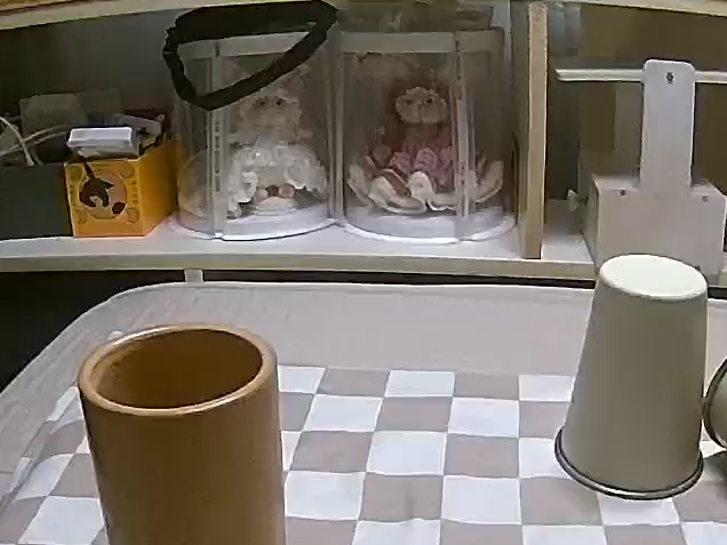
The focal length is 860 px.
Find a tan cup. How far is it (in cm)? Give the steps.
Pixel: (185, 495)
Opposite edges: (103, 511), (284, 485)
Size in the image = √((284 − 103)² + (511 − 485)²) = 183 px
True size ≈ 6.7 cm
Depth = focal length × true size ÷ size in the image = 860 × 6.7 ÷ 183 = 31.5 cm
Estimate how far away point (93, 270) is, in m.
0.955
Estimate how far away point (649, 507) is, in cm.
39.9
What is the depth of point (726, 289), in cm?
76.9
